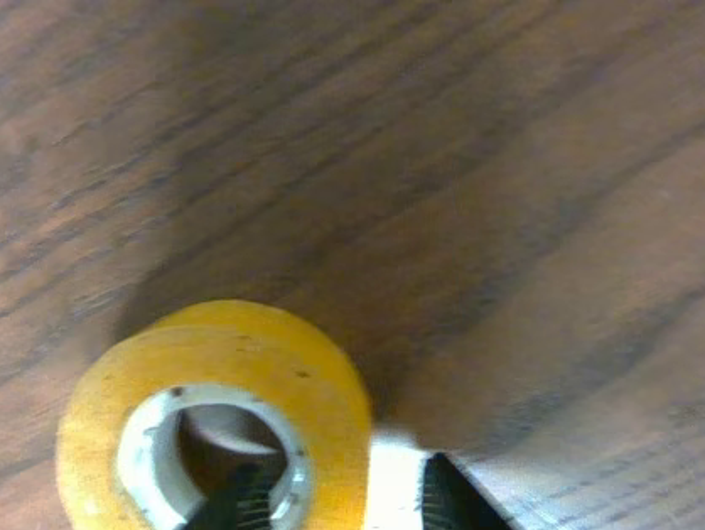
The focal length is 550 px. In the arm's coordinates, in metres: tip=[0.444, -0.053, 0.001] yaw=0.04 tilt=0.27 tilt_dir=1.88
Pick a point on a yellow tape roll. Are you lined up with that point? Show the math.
Yellow tape roll: at (236, 345)
Spot straight below the gripper: (338, 502)
Error right in the picture ≈ -0.016 m
Error up in the picture ≈ 0.029 m
Picture right, in the arm's axes = (cos(yaw), sin(yaw)) = (cos(0.04), sin(0.04)) = (0.999, 0.040)
Picture up, in the arm's axes = (-sin(yaw), cos(yaw)) = (-0.040, 0.999)
Move = error right * picture right + error up * picture up = -0.016 * (0.999, 0.040) + 0.029 * (-0.040, 0.999) = (-0.017, 0.028) m
New position = tip + move = (0.444, -0.053) + (-0.017, 0.028) = (0.427, -0.025) m
Distance to move = sqrt((-0.017)^2 + 0.028^2) = 0.033 m
Lined up (within 0.02 m)? 0.033 >= 0.02, so no
